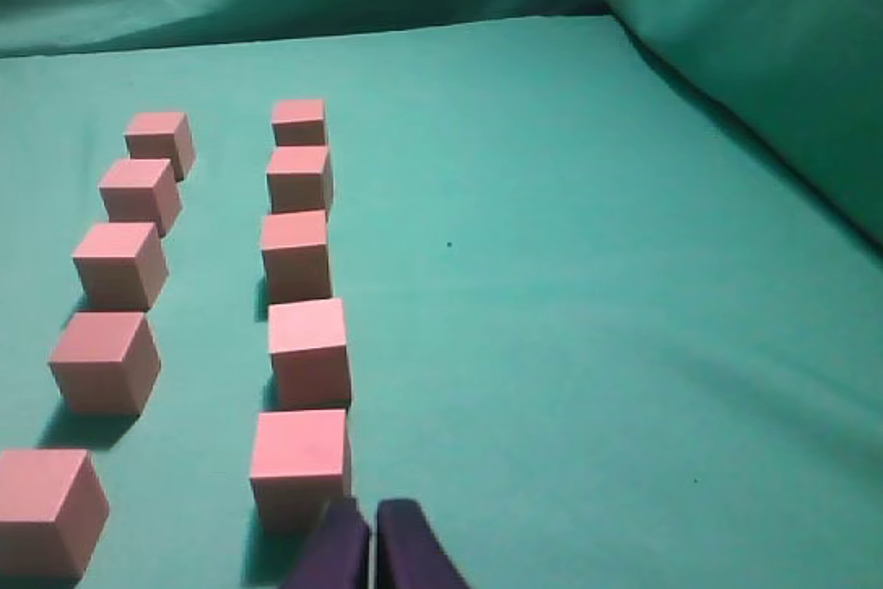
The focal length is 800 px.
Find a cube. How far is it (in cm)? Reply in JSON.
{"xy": [38, 513], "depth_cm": 24.5}
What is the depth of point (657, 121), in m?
0.50
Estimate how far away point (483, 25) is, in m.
0.65
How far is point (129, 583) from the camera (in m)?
0.26
